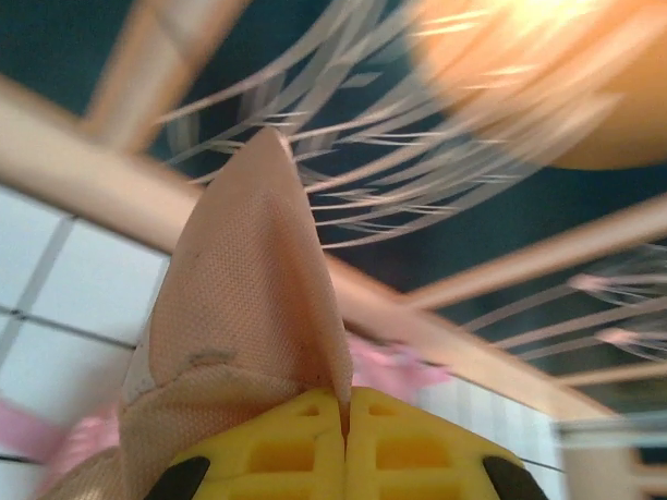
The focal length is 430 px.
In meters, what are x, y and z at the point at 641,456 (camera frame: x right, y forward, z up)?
(0.561, 0.779, -0.377)

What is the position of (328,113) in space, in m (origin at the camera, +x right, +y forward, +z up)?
(-0.003, 0.288, 0.091)

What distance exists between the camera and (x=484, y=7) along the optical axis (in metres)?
0.22

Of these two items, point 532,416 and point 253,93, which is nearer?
point 253,93

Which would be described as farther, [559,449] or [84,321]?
[559,449]

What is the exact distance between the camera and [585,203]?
0.34 meters

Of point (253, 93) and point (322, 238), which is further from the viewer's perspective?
point (322, 238)

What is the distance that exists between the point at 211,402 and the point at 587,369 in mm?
688

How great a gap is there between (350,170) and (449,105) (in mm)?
89

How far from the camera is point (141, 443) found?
0.08 m

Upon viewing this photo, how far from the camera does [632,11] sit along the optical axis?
0.703 ft

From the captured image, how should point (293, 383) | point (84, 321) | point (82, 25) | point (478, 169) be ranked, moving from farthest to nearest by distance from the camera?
point (84, 321)
point (478, 169)
point (82, 25)
point (293, 383)

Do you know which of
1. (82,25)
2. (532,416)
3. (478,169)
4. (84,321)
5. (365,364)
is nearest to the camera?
(82,25)

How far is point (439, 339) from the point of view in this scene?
0.58 metres

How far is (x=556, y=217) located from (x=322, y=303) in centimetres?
31.9

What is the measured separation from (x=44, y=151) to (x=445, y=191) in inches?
12.68

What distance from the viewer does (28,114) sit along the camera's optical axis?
311 millimetres

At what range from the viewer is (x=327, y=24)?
0.24 meters

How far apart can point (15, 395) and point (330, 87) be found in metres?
0.33

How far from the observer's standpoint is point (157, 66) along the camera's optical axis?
269 mm

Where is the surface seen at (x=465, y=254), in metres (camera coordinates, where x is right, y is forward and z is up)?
(0.125, 0.409, -0.004)

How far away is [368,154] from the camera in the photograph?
0.31 m

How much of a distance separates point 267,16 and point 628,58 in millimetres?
199
